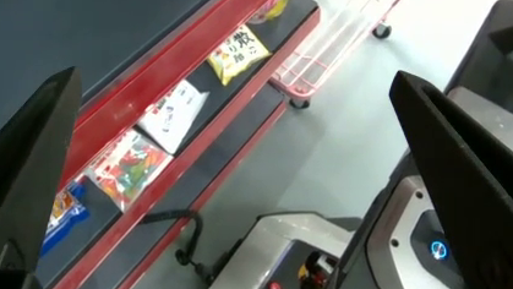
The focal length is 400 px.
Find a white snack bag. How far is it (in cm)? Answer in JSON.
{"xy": [167, 119], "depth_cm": 72.4}
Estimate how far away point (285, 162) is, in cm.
133.3
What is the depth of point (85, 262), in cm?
62.6
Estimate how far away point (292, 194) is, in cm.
129.4
